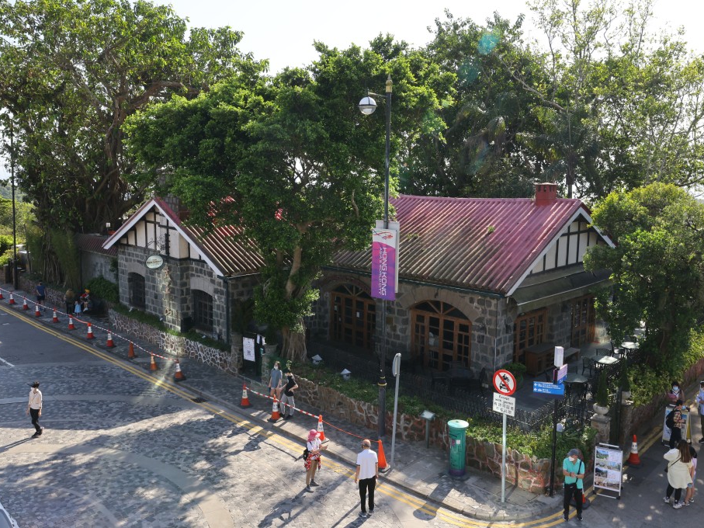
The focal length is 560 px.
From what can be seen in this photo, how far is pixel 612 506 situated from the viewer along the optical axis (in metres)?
12.5

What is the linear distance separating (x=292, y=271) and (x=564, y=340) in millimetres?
11232

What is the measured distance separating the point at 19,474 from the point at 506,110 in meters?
34.8

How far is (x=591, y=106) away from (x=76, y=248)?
111 feet

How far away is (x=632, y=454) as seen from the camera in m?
14.4

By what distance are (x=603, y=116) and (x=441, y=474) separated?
1272 inches

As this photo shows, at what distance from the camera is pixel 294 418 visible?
56.2 ft

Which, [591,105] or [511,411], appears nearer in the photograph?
[511,411]

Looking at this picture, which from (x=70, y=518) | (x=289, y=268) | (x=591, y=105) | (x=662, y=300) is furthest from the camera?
(x=591, y=105)

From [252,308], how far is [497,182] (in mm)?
21166

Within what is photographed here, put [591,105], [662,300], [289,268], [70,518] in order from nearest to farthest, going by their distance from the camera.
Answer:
[70,518]
[662,300]
[289,268]
[591,105]

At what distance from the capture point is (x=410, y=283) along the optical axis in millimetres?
19585

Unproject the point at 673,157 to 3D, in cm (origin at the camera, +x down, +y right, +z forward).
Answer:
(-624, 1879, 3310)

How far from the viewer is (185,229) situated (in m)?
22.8

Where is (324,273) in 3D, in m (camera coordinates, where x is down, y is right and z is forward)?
(0.39, -1.10, 22.78)

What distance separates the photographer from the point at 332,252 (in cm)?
1895

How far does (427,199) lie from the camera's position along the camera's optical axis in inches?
990

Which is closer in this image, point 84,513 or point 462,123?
point 84,513

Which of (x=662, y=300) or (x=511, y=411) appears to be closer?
(x=511, y=411)

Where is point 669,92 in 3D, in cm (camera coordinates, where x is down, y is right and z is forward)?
(-1005, 1864, 3322)

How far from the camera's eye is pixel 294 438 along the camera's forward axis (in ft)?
52.1

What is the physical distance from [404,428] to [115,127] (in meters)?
25.3

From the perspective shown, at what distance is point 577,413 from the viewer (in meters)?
15.2
